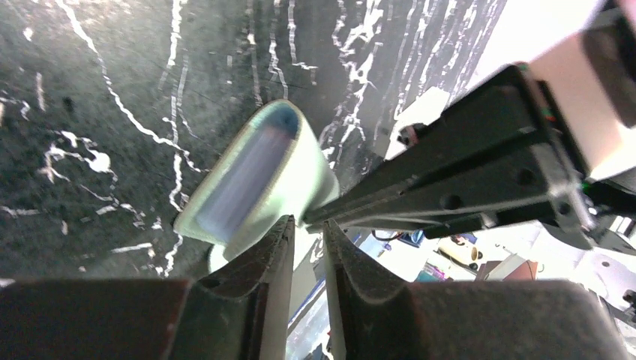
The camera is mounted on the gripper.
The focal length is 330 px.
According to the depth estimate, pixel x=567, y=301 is 3.2 centimetres from the camera.
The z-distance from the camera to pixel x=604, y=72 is 12.5 centimetres.
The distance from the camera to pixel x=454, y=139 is 15.5 centimetres.
